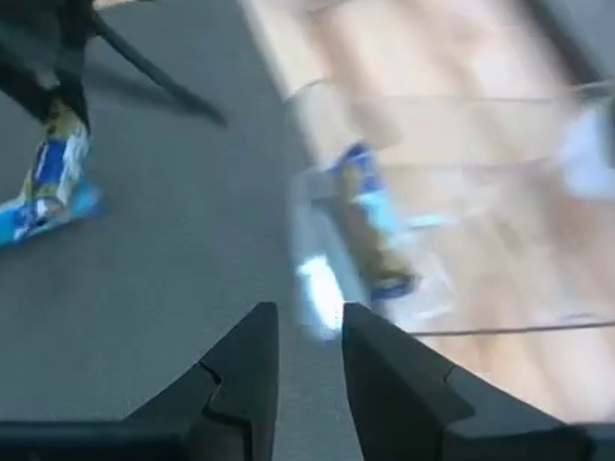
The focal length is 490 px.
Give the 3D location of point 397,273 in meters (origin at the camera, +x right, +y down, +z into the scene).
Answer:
(0.069, 0.033, 0.387)

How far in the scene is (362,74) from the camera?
1.539 feet

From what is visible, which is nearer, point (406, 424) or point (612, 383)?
point (406, 424)

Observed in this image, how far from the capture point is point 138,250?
1.233 feet

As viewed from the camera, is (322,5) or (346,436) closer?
(346,436)

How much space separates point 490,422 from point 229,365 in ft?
0.12

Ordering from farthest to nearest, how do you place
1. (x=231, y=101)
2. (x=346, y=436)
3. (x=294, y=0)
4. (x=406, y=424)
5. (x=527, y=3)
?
(x=527, y=3) → (x=294, y=0) → (x=231, y=101) → (x=346, y=436) → (x=406, y=424)

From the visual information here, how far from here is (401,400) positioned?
0.07 m

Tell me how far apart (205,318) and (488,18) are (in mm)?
415

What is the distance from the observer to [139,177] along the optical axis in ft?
1.30

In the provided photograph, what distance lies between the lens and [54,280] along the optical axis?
1.171 feet

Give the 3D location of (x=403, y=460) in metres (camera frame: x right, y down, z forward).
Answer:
(0.014, 0.034, 0.073)

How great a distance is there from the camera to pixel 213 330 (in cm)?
36.5

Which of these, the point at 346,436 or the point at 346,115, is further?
the point at 346,115

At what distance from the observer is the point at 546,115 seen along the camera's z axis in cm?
48.6

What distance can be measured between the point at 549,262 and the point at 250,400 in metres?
0.42

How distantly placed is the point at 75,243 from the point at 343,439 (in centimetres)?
25.3

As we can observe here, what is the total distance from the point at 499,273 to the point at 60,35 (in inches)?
14.28

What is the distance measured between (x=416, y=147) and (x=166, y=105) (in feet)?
0.74

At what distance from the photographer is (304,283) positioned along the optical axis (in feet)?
1.27

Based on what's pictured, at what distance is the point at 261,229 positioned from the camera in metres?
0.40

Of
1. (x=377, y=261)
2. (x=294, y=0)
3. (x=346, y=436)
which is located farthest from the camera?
(x=294, y=0)

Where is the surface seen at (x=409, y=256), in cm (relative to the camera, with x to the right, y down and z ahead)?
(8.3, 2.2, 41.0)
